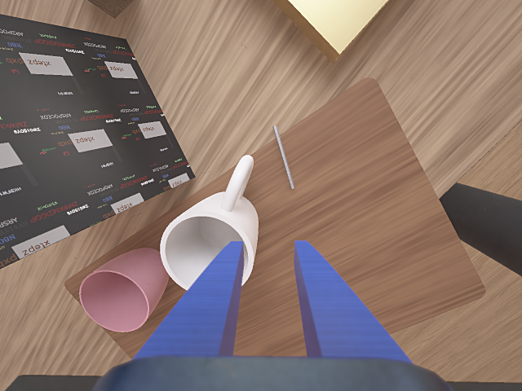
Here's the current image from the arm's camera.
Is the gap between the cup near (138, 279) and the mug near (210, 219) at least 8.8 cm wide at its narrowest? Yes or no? No.
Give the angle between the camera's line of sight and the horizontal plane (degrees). About 74°.
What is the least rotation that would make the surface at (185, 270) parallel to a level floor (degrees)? About 89°.
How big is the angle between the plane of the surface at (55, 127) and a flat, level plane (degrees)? About 68°.
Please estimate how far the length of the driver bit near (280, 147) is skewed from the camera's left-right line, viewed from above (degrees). About 72°.
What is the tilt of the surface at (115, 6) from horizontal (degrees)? About 90°.
